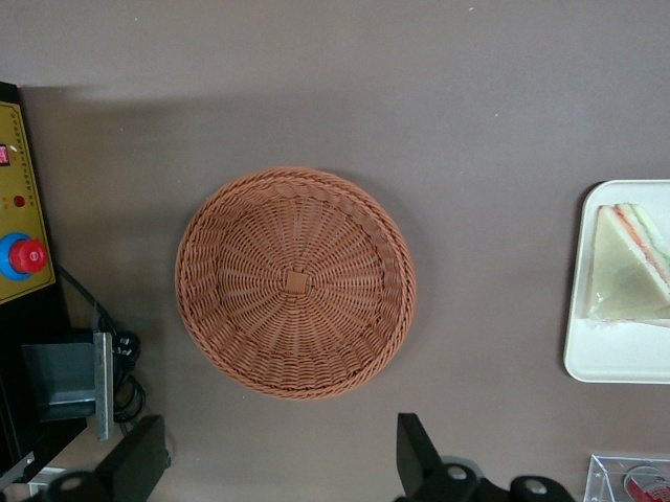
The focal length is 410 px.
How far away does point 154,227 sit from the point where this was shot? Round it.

Roughly 54 cm

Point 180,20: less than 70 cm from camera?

Yes

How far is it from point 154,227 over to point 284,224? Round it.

Roughly 18 cm

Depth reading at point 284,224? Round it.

Roughly 51 cm

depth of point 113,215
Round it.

Roughly 54 cm

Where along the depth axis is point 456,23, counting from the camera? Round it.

Roughly 46 cm

